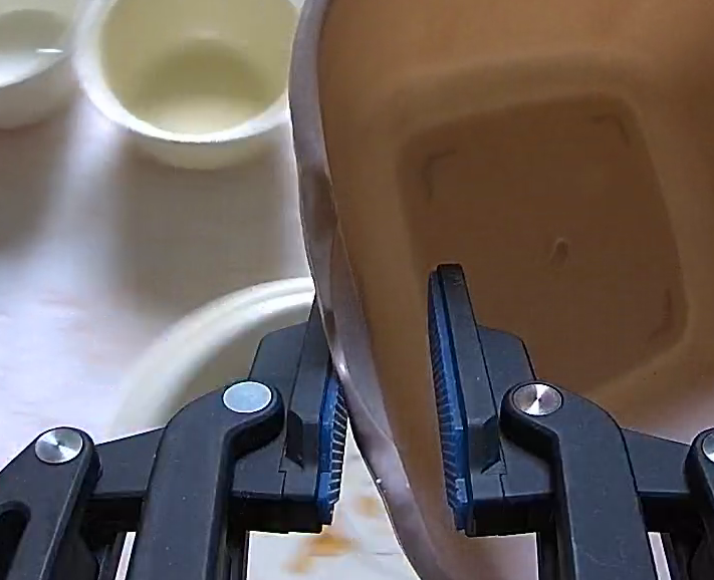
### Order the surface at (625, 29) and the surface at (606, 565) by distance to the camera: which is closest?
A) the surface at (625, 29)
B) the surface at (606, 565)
B

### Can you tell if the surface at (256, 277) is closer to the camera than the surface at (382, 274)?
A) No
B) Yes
A

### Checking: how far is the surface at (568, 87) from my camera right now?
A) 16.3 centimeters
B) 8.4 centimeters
A

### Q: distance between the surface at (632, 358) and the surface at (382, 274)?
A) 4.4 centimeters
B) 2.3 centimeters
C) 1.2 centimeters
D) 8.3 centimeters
D

